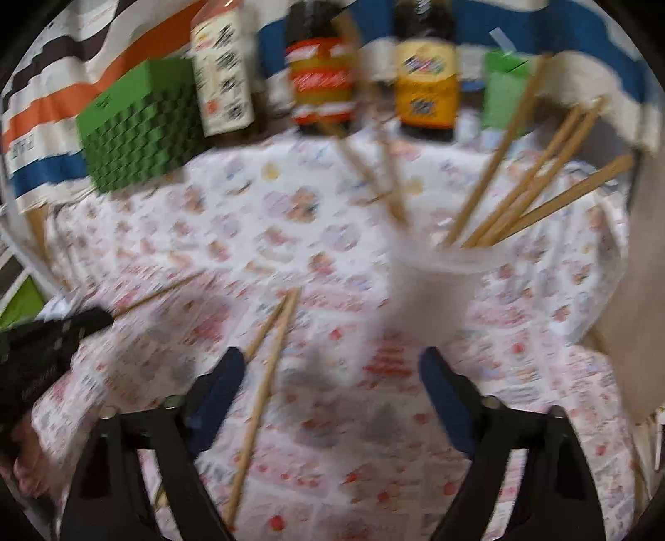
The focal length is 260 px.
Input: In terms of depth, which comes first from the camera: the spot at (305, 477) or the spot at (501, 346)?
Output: the spot at (305, 477)
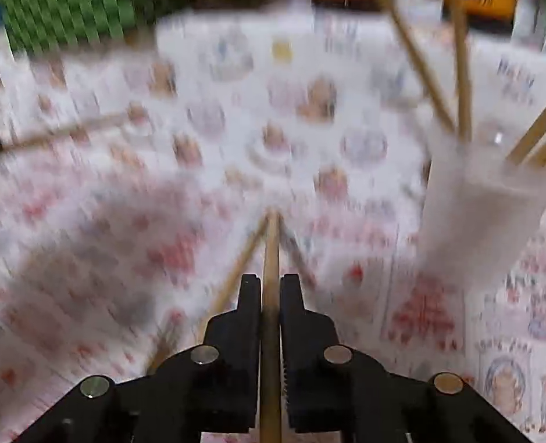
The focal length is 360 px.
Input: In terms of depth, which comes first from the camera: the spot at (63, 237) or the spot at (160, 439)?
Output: the spot at (160, 439)
